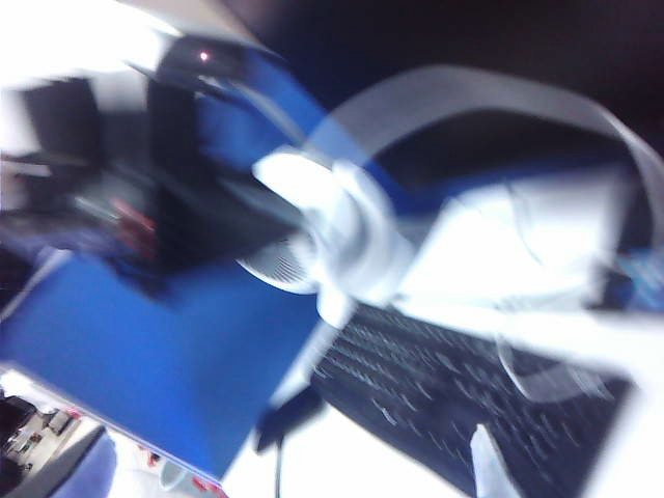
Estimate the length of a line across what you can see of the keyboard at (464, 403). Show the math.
True size ≈ 13.7 cm
Edge pixels: (442, 477), (483, 340)
Size in pixels = √((483 - 442)² + (477 - 340)²) = 143 px
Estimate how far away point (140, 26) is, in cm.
21.5
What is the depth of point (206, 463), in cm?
78.3
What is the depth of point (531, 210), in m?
0.596
